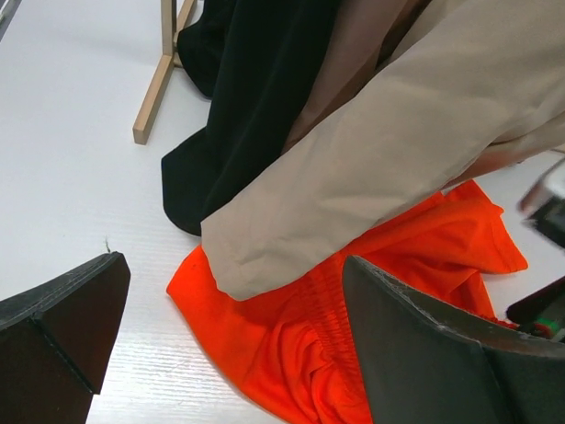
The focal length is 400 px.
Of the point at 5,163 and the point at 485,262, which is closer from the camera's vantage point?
the point at 5,163

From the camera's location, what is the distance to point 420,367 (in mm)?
83

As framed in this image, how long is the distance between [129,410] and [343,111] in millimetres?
271

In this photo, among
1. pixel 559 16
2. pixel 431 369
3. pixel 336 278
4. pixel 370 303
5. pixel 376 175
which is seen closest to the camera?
pixel 431 369

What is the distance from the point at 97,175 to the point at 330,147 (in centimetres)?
27.7

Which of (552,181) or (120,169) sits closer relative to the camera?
(552,181)

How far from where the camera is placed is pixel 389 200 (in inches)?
8.20

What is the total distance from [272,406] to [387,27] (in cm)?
28.1

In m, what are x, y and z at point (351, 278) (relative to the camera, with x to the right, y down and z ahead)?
(0.023, 0.022, 0.137)

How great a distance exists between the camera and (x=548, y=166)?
0.553 meters

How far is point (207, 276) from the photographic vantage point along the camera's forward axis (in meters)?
0.333

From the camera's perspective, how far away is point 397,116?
19.0cm

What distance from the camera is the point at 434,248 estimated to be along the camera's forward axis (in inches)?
16.12

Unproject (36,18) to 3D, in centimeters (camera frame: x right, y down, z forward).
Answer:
(-31.5, -24.7, 48.2)

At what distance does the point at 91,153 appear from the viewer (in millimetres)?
404

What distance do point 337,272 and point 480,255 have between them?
170 millimetres

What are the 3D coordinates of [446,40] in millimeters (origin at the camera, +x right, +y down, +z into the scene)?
(67, -70, 171)

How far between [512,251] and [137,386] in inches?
15.38

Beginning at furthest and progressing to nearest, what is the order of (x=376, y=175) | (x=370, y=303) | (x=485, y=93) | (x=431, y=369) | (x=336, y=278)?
(x=336, y=278) > (x=376, y=175) > (x=485, y=93) > (x=370, y=303) > (x=431, y=369)

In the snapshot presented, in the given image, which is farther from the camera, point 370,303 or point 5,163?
point 5,163

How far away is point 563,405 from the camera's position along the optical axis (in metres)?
0.051

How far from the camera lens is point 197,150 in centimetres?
40.6

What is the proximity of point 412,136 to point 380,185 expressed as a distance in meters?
0.029
